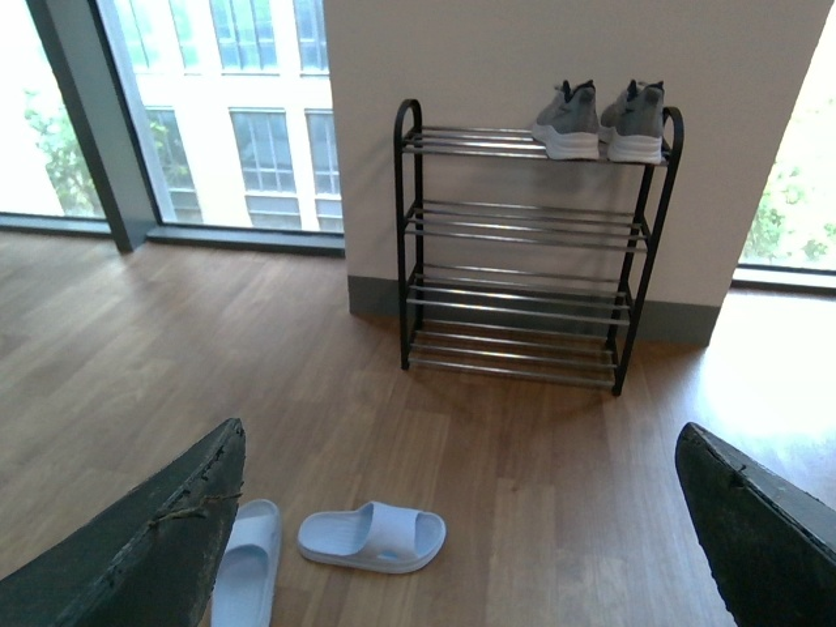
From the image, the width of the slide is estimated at 10 cm.
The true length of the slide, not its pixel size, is 22 cm.
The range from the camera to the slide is 77 cm.
